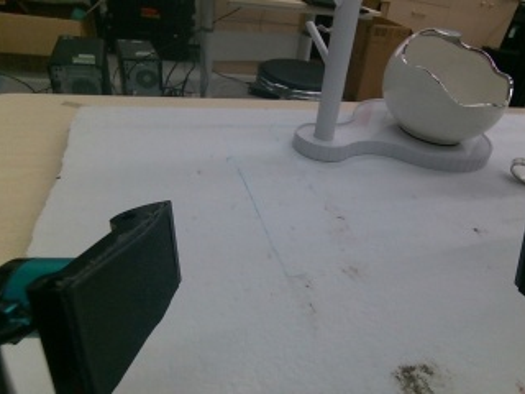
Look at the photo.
object width the egg-shaped white bowl at 430,87 = 12 centimeters
the egg-shaped white bowl at 430,87 depth value = 34 centimeters
